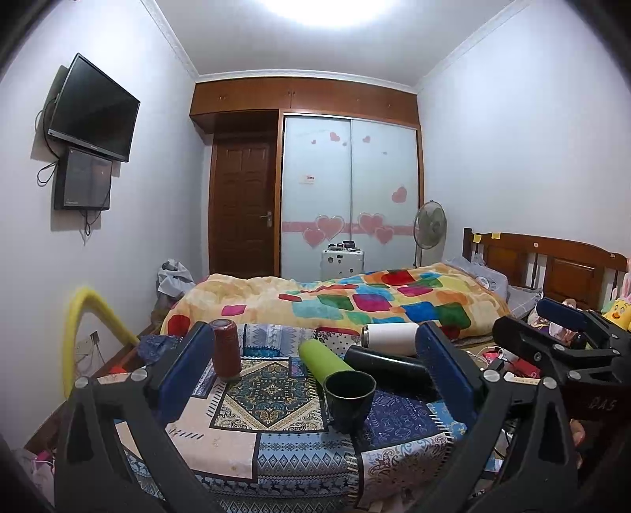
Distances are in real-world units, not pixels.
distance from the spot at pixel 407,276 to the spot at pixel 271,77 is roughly 237cm
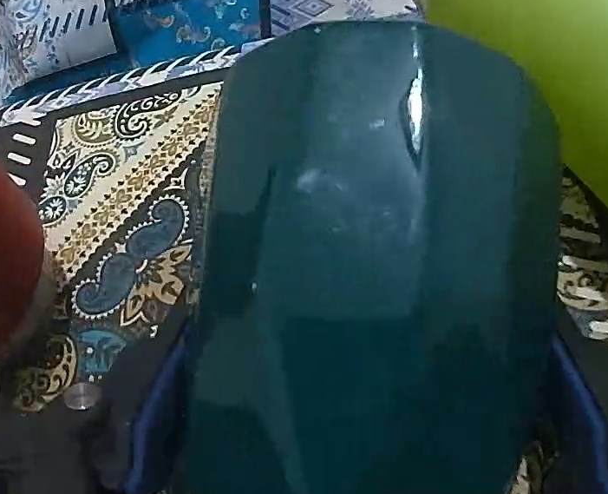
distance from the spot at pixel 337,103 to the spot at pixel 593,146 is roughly 7cm
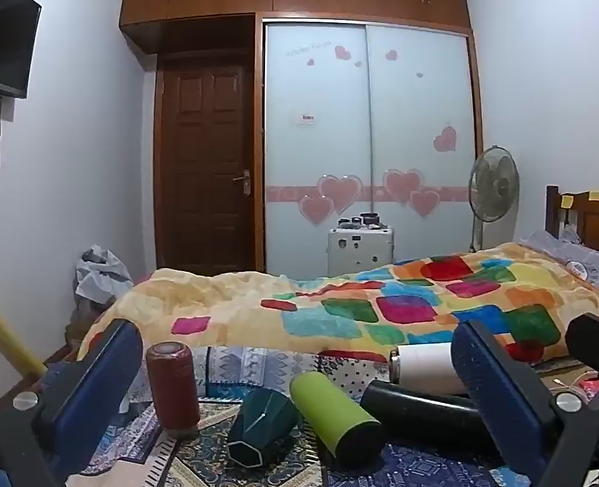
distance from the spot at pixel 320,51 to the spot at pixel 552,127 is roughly 152cm
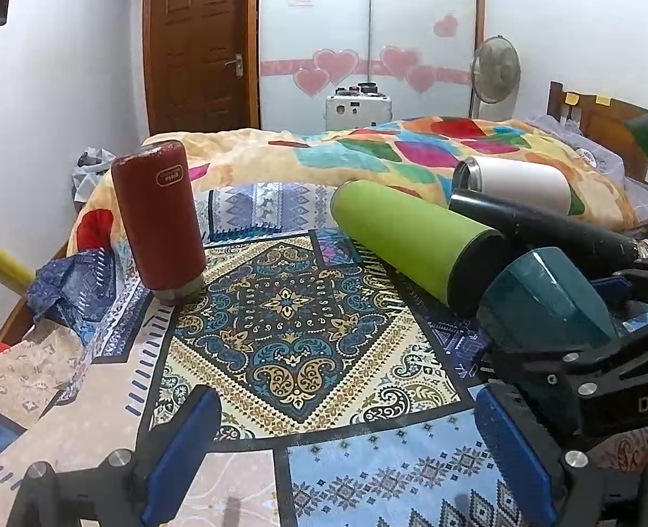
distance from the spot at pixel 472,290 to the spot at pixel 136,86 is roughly 291cm
